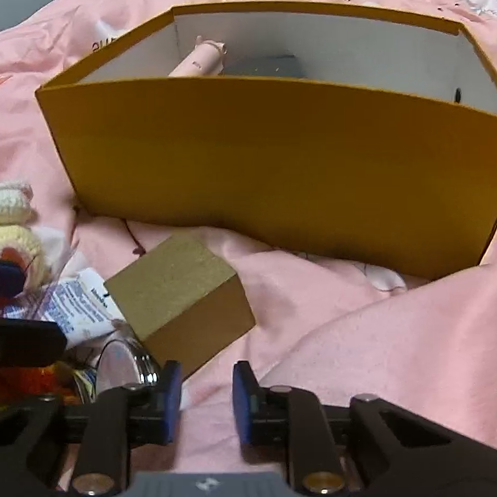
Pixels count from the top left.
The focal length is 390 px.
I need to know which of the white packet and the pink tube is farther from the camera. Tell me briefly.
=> The pink tube, I'd say.
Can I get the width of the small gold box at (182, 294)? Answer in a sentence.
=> I'd estimate 0.058 m.
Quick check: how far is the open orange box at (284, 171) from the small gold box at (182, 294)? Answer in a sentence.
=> It comes to 0.087 m.
